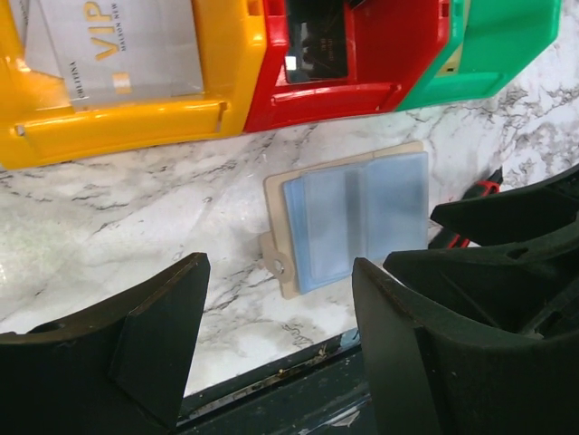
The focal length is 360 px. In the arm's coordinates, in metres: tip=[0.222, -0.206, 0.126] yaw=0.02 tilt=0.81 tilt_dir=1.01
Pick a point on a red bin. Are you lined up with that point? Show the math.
Red bin: pixel (394, 36)
Where the gripper would land if it went straight down: (202, 217)
Offset right in the image ~ 0.121 m
Offset up in the image ~ 0.119 m
Image right, in the arm's axes = (cos(yaw), sin(yaw)) = (cos(0.02), sin(0.02)) = (1.000, 0.020)
Image up, in the arm's axes = (-sin(yaw), cos(yaw)) = (-0.020, 1.000)
Move = offset right * image right + offset up * image up = 0.121 * (1.000, 0.020) + 0.119 * (-0.020, 1.000) = (0.119, 0.121) m
Goal = tip + move = (0.222, -0.206) + (0.119, 0.121) = (0.341, -0.085) m
Length of the move = sqrt(0.119**2 + 0.121**2) = 0.170 m
Lined up (within 0.02 m)? 0.170 >= 0.02, so no
